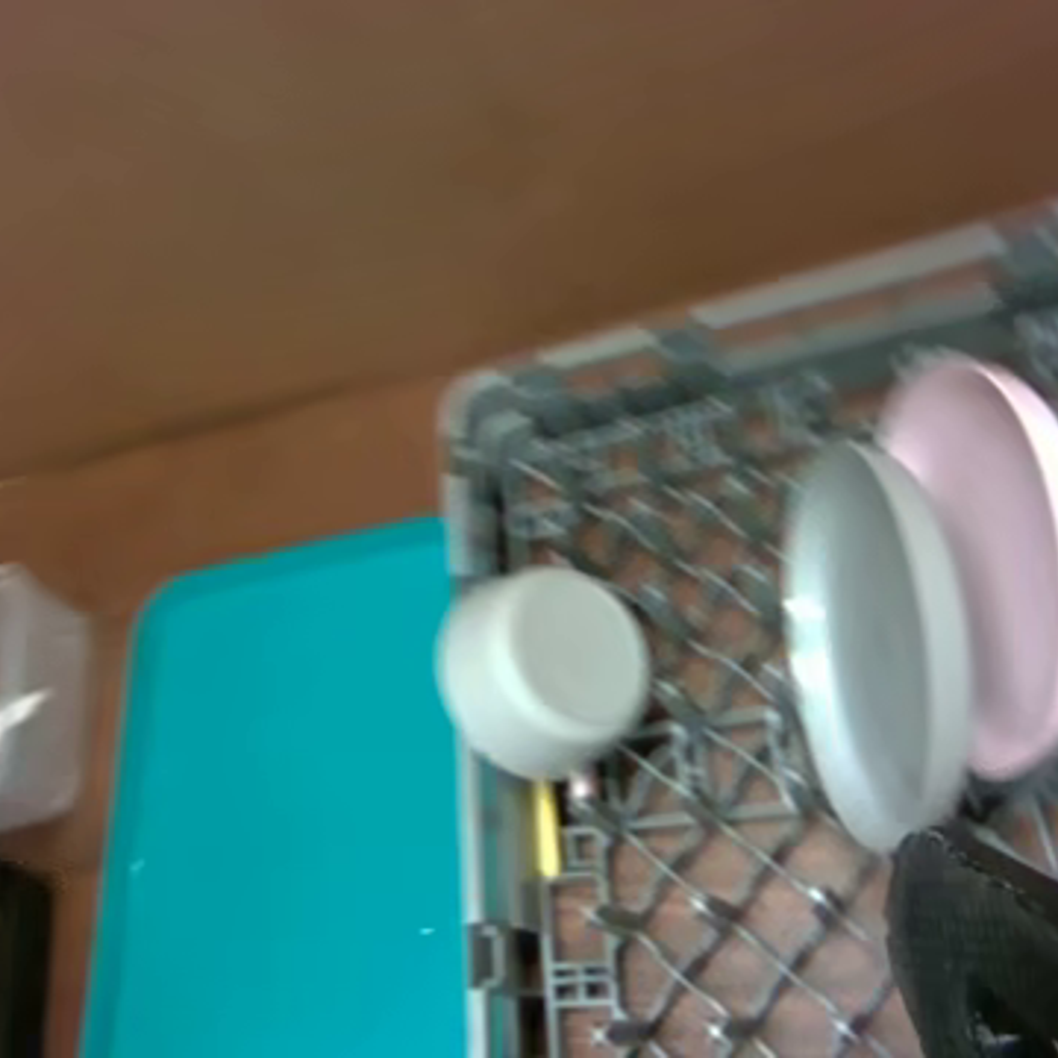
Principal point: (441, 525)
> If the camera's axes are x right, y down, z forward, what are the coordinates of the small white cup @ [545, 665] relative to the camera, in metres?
0.053, 0.073, 0.493
